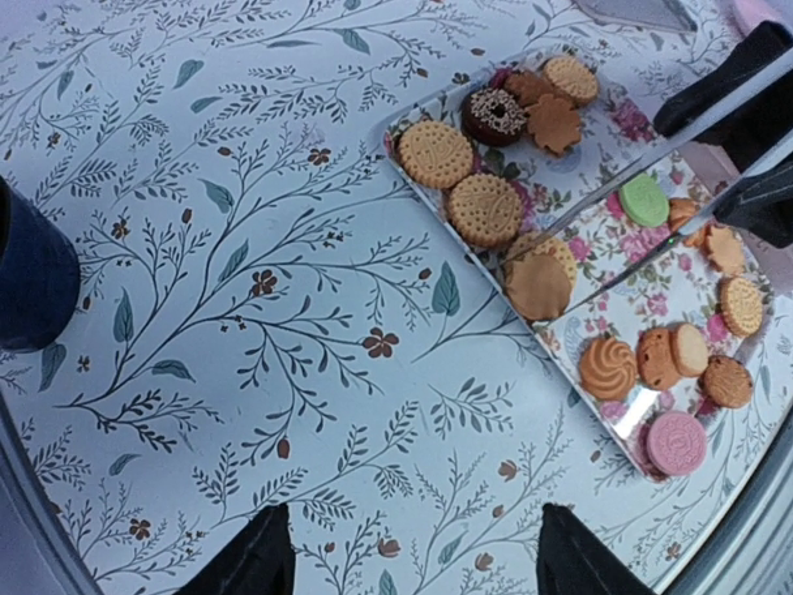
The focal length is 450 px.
The fingertips would come level with the flowered tray at x=595, y=251 after a forward move of 209 mm.
The approach depth from the fingertips to the blue cup at x=26, y=270 is about 93 mm.
For the fingers to point right at the blue cup at x=26, y=270, the wrist-cam view says move up.
To line the gripper up with the blue cup at x=26, y=270, it needs to move 196 mm to the left.
To center on the flowered tray at x=595, y=251, the arm must translate right.
